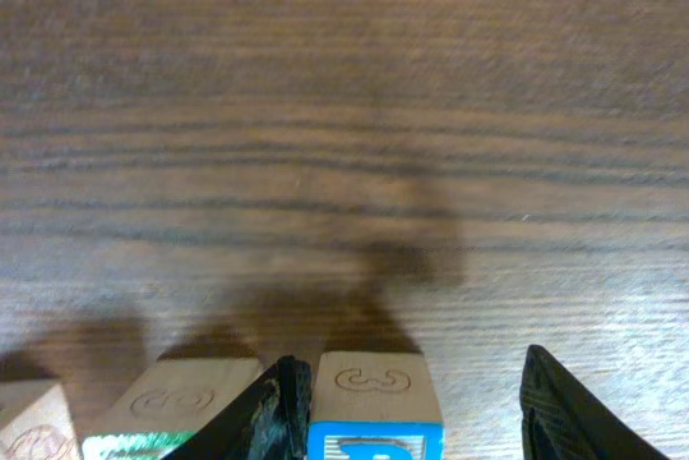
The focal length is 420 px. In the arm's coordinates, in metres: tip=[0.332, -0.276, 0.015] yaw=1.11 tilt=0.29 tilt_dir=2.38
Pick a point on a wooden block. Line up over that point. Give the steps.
Wooden block: at (33, 428)
Spot straight below the gripper: (390, 334)
Gap right in the image ~ -0.089 m
Gap up in the image ~ -0.018 m
Image right, in the arm's axes = (cos(yaw), sin(yaw)) = (cos(1.11), sin(1.11)) = (0.445, 0.896)
Image up, in the arm's axes = (-sin(yaw), cos(yaw)) = (-0.896, 0.445)
Move = gap right * image right + gap up * image up = -0.089 * (0.445, 0.896) + (-0.018) * (-0.896, 0.445) = (-0.023, -0.088) m
Goal = tip + move = (0.332, -0.276) + (-0.023, -0.088) = (0.309, -0.364) m
Length of the move = sqrt((-0.023)**2 + (-0.088)**2) = 0.091 m
Lined up before the move (within 0.02 m)? 0.091 >= 0.02, so no
